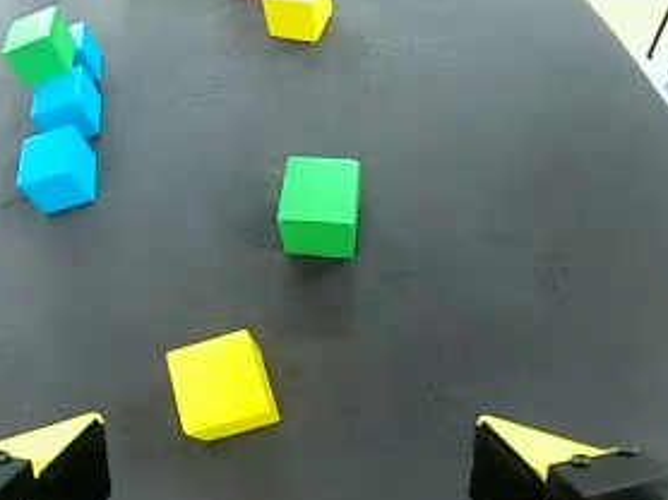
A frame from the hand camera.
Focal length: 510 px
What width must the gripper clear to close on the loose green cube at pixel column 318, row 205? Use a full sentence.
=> The width of the loose green cube at pixel column 318, row 205 is 31 mm.
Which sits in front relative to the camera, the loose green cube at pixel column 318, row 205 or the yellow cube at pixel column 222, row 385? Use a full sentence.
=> For the loose green cube at pixel column 318, row 205 versus the yellow cube at pixel column 222, row 385, closer to the camera is the yellow cube.
